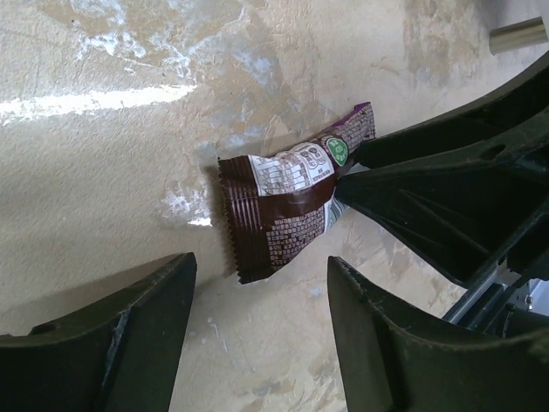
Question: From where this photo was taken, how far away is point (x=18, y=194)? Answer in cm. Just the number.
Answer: 11.2

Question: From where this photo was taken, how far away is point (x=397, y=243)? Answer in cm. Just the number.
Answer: 26.1

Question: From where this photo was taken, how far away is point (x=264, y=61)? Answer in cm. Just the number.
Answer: 16.9

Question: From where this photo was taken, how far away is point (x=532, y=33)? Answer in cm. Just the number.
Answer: 31.6

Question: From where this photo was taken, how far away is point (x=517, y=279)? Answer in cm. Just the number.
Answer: 15.8

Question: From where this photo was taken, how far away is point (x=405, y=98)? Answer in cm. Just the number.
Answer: 25.1

